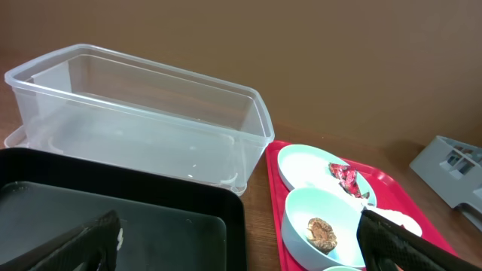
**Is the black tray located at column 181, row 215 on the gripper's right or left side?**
Left

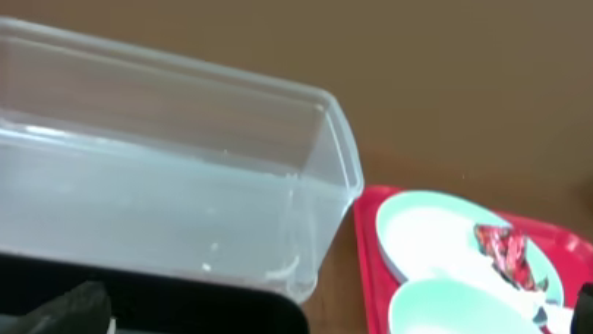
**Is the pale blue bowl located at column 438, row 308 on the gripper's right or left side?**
Right

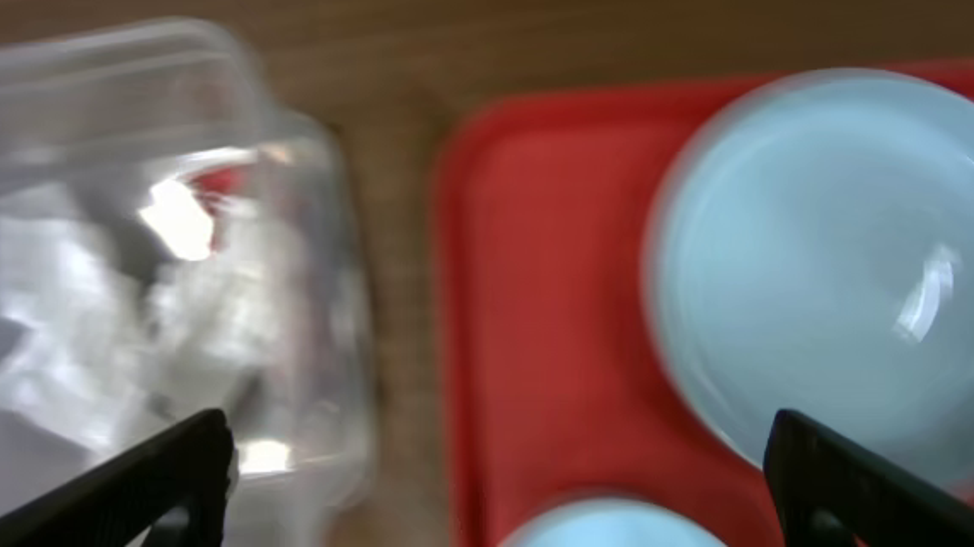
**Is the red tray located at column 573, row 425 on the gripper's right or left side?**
Right

